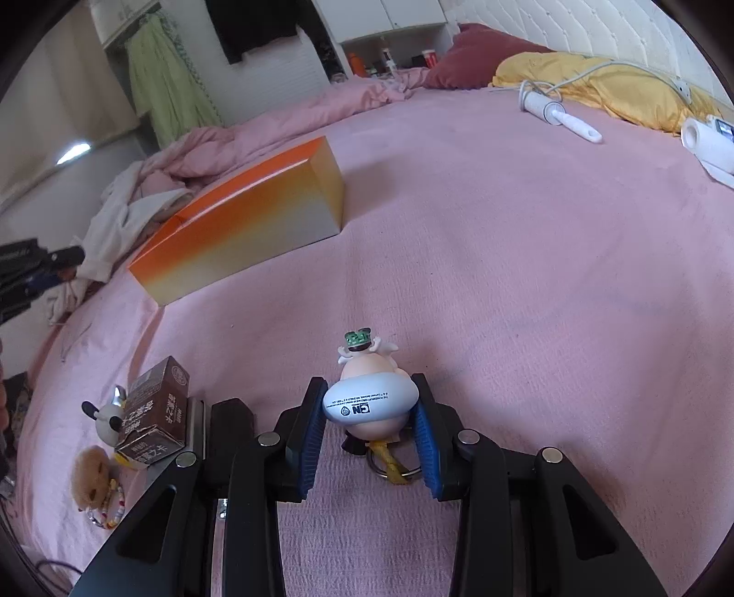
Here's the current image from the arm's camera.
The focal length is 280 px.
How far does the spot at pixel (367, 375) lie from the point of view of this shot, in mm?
93 mm
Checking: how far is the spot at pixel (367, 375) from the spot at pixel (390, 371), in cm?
1.0 cm
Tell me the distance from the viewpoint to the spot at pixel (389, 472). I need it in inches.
3.3 in
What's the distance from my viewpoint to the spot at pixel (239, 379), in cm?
14.3 cm
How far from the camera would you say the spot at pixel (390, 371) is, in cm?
9.9 cm
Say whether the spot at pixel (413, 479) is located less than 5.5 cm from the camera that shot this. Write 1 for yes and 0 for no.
0
